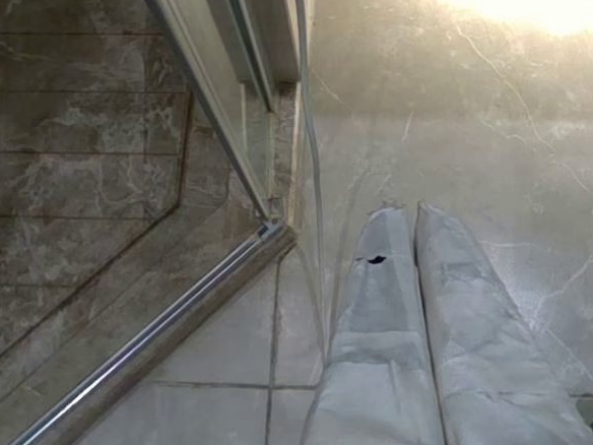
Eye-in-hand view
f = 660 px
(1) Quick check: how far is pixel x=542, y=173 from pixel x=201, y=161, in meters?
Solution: 0.326
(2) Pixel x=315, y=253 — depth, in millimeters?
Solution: 619
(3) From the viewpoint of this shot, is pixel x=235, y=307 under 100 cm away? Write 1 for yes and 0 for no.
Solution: 1
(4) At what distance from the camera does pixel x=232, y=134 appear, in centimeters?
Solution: 43.5
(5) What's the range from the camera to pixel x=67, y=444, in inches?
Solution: 22.7
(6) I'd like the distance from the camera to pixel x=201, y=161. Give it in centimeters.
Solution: 65.0
